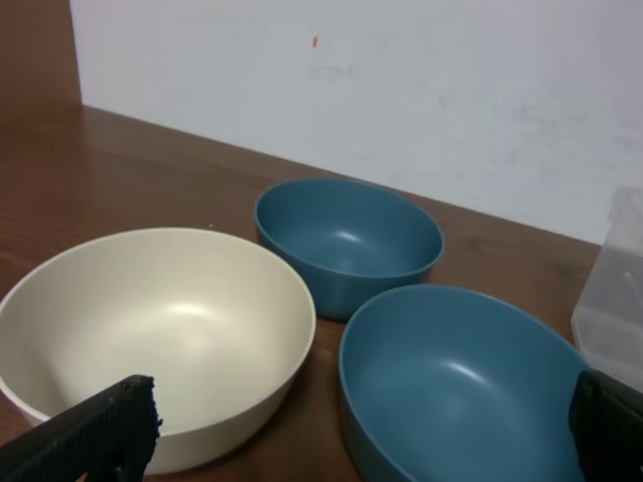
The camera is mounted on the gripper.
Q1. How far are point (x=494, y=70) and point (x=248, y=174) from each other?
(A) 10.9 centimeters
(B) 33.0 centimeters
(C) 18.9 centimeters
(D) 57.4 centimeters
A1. B

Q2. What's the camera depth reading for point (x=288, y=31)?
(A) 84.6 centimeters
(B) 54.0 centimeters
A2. B

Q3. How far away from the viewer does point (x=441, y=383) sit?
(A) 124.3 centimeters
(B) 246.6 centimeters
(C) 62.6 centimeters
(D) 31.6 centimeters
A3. D

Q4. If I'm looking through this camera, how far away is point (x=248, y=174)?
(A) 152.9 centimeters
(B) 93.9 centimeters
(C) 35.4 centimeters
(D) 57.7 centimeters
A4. D

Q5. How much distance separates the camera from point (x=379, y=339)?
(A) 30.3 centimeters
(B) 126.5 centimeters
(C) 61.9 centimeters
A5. A

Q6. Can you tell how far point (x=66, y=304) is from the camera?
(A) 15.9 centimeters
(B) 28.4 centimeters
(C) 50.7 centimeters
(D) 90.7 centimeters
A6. B

